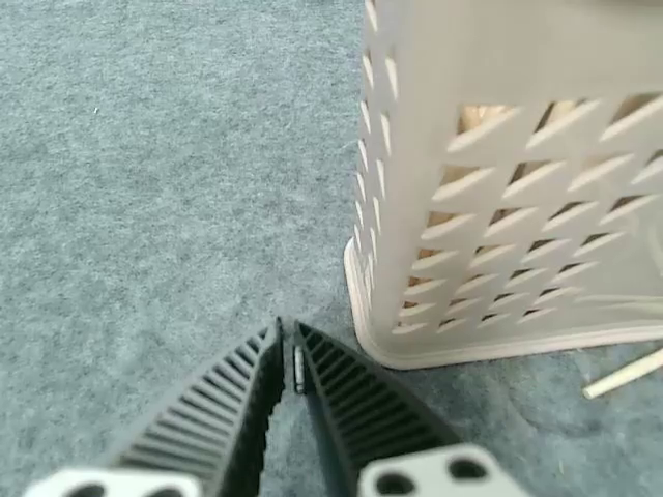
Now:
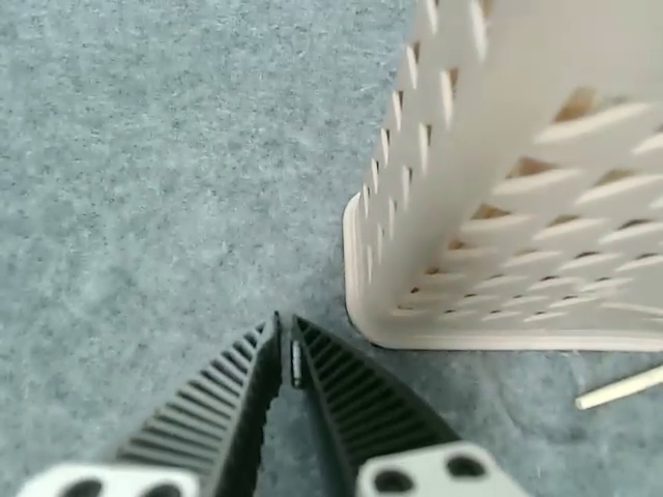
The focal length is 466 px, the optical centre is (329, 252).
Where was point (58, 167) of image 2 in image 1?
[89, 252]
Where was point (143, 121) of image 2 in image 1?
[158, 204]
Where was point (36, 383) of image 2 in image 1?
[85, 441]
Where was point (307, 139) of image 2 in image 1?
[301, 196]
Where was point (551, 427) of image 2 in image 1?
[567, 422]
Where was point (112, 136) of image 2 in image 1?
[133, 220]
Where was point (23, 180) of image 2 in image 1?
[60, 268]
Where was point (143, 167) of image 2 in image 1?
[161, 241]
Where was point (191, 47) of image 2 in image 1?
[192, 136]
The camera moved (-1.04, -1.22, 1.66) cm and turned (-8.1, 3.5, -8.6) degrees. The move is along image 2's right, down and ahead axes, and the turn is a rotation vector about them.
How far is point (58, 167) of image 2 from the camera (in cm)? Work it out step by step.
In image 1: (89, 252)
Lens distortion: small
Corrected for the turn = (89, 252) rotated by (8.1, -3.5, 8.6) degrees = (56, 145)
Parallax in y = 145 - 167 = -22 px
Pixels from centre = 145 - 252 = -107 px
Depth = (focal length · move down - pixels from centre · move ahead) / parallax = (466 · (-1.22) - (-107) · 1.66) / (-22) = (-568.52 - (-177.62)) / (-22) = -390.9 / (-22) = 17.8 cm
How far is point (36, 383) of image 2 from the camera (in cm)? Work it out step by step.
In image 1: (85, 441)
Lens distortion: small
Corrected for the turn = (85, 441) rotated by (8.1, -3.5, 8.6) degrees = (38, 334)
Parallax in y = 334 - 383 = -49 px
Pixels from centre = 334 - 252 = 82 px
Depth = (focal length · move down - pixels from centre · move ahead) / parallax = (466 · (-1.22) - 82 · 1.66) / (-49) = (-568.52 - 136.12) / (-49) = -704.64 / (-49) = 14.4 cm
